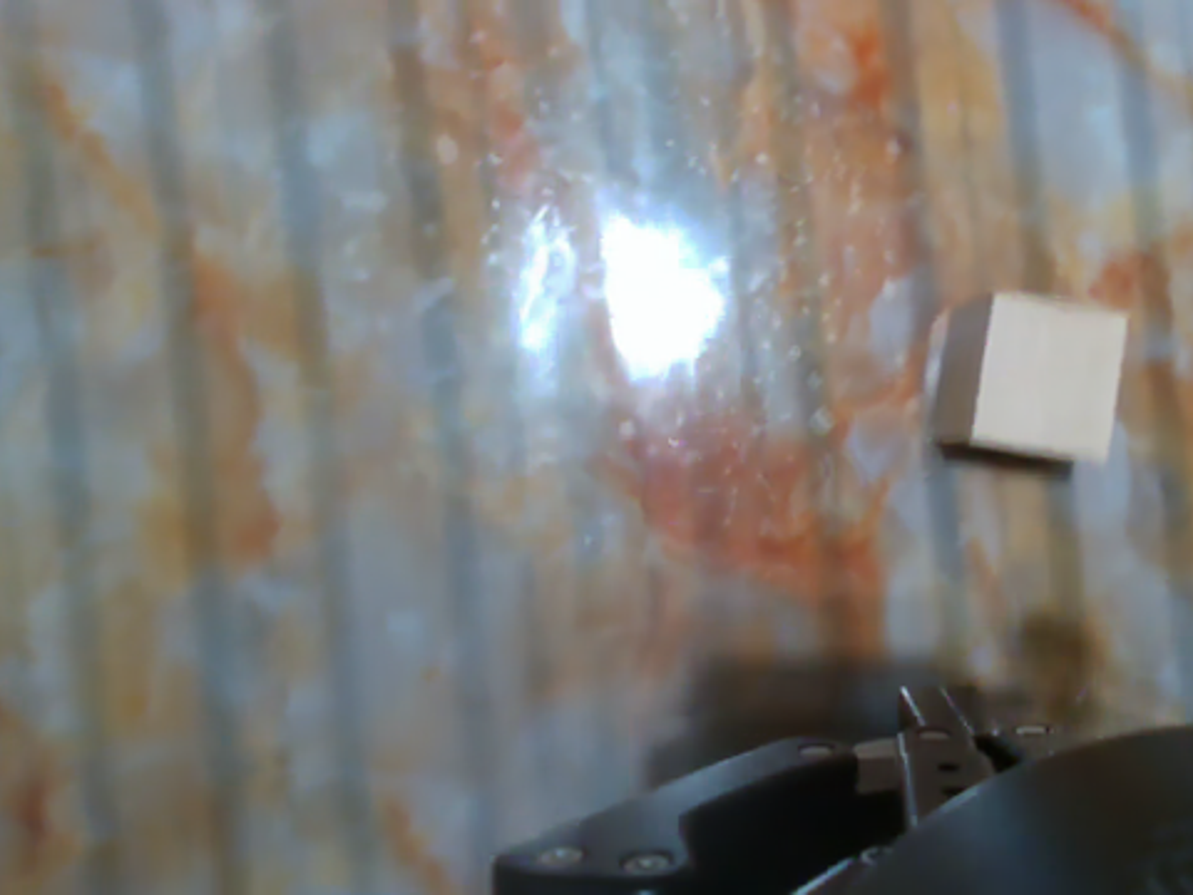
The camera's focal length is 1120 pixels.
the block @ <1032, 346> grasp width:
2.5 inches
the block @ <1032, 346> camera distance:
15.0 inches
